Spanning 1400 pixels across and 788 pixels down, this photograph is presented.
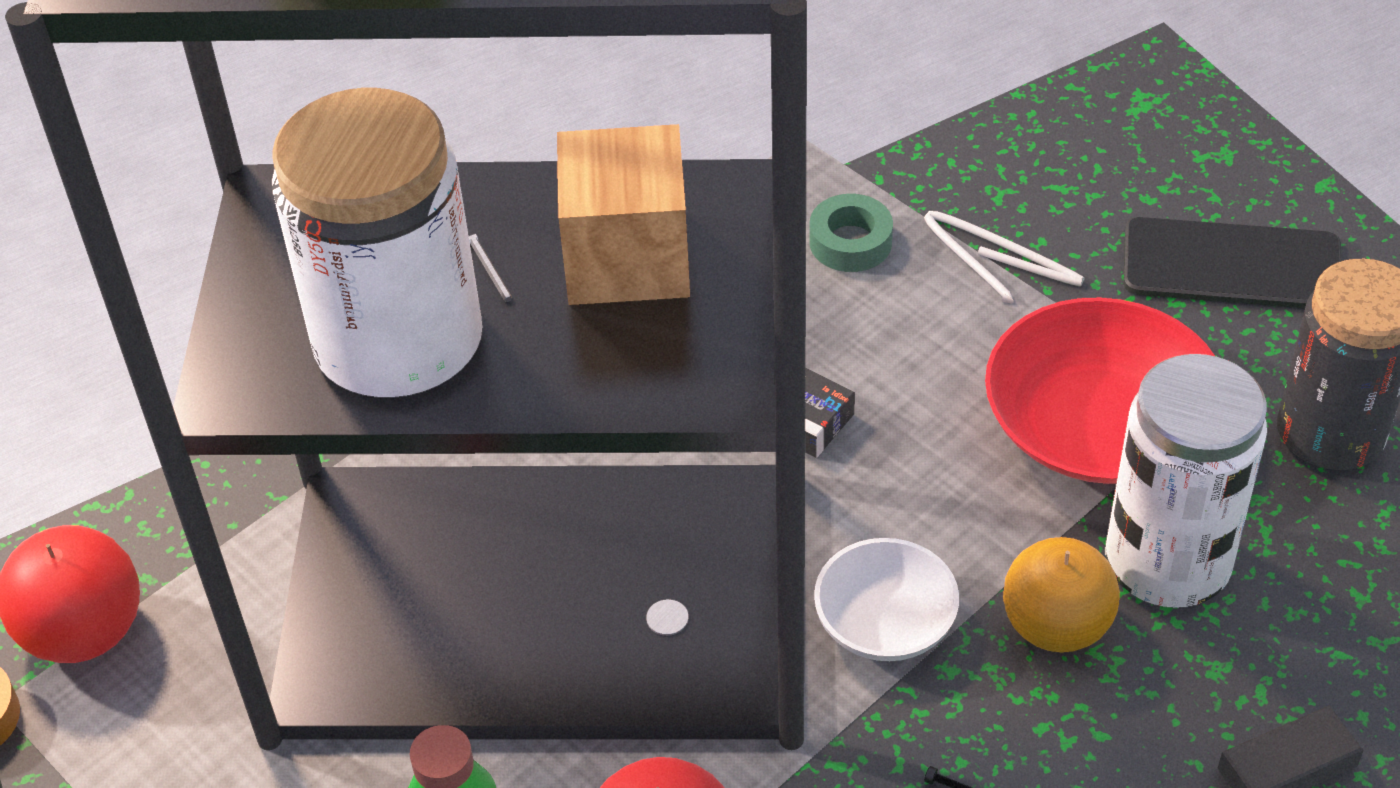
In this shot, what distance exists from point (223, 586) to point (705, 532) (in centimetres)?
31.4

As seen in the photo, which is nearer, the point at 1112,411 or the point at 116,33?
the point at 116,33

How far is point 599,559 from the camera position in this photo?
51.78 inches

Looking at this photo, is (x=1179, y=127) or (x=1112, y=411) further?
(x=1179, y=127)

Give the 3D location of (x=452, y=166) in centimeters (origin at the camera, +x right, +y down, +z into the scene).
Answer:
(-11.3, -10.4, 100.1)

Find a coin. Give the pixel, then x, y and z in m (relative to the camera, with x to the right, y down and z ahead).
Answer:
(667,617), at (-0.019, 0.130, 1.284)

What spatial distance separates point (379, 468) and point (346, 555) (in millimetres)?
68

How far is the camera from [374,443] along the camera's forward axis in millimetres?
1053

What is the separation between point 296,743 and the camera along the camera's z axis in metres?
1.26

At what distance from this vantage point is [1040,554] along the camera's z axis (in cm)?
125.4

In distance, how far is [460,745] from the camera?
108.0cm

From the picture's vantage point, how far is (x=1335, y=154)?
2.74m

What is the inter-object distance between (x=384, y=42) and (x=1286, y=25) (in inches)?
47.20

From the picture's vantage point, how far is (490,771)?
124.0 centimetres

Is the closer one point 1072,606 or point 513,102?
point 1072,606

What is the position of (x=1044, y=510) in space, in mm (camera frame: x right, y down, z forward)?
(211, 71, 1347)

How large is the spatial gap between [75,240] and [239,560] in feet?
4.89

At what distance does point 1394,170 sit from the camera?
2722 millimetres

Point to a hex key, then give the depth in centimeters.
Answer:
(490, 268), 111.2 centimeters
